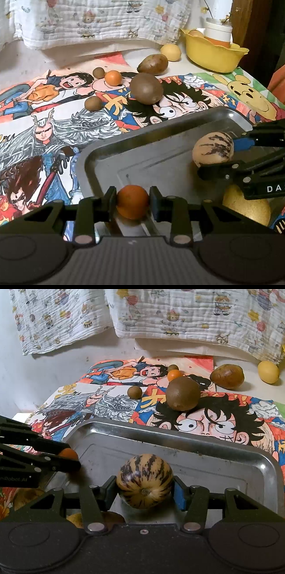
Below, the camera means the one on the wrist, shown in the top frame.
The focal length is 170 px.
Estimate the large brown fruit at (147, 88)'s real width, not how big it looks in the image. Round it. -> roughly 0.06 m
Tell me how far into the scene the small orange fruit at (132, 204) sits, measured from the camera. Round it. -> 0.14 m.
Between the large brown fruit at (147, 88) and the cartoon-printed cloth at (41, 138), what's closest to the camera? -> The cartoon-printed cloth is the nearer one.
